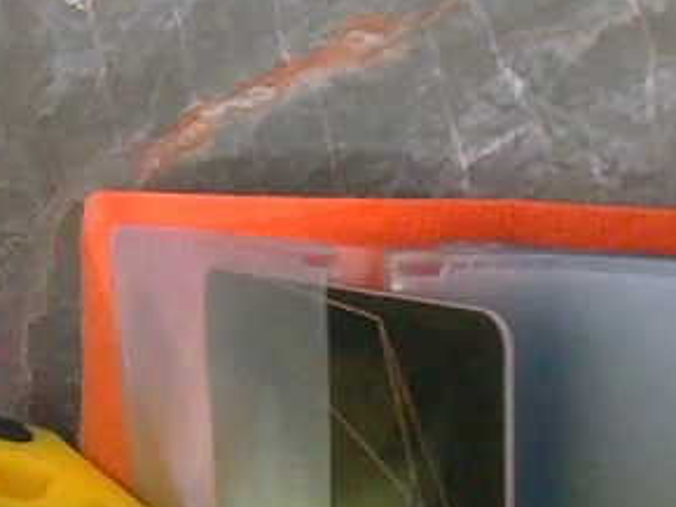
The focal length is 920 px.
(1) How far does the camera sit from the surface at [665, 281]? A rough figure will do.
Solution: 8 cm
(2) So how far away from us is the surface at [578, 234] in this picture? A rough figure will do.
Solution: 9 cm
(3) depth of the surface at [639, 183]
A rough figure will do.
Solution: 9 cm
